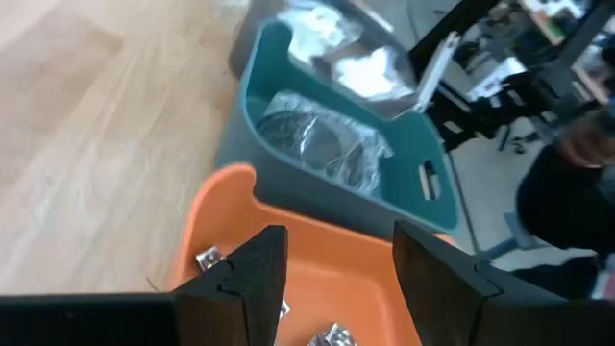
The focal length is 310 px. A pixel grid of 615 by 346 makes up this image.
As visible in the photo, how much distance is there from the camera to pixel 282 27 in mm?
245

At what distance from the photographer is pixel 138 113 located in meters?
0.223

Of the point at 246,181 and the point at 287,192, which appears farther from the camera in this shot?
the point at 287,192

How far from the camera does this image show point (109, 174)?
0.191 m

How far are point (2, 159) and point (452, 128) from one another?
2.234 feet

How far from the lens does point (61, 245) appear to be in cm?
16.0

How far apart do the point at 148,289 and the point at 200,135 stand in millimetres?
119

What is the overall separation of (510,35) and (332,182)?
448.4 cm

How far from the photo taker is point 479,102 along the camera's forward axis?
0.655 m

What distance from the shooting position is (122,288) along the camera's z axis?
16.6 centimetres

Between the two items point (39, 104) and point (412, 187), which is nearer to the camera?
point (39, 104)

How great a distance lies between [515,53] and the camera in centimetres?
353.8

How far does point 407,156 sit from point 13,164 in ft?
1.005

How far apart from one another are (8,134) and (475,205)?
248.6 centimetres

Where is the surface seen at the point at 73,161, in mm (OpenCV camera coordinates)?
(-140, -8, 182)

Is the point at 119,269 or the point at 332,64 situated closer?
the point at 119,269

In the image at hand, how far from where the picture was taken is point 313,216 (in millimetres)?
220

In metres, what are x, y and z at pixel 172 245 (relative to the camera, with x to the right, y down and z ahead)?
(-0.085, 0.043, 0.192)

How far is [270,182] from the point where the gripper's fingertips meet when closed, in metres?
0.085

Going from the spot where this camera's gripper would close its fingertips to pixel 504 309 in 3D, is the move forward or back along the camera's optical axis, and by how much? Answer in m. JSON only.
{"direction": "back", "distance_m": 0.055}

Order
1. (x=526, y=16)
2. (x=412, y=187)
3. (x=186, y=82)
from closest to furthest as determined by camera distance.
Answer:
(x=186, y=82) < (x=412, y=187) < (x=526, y=16)

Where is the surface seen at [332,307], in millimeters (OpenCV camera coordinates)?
(17, 99, 234)

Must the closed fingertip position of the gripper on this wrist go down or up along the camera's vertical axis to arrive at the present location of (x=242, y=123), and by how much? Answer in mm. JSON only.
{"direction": "up", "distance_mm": 49}

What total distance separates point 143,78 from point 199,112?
4.8 cm

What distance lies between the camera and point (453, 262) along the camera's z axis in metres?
0.073

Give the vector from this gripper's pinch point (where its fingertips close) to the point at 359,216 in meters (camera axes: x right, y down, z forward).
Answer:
(0.025, 0.009, 0.108)

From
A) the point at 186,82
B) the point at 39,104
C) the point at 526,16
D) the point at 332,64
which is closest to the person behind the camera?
the point at 39,104
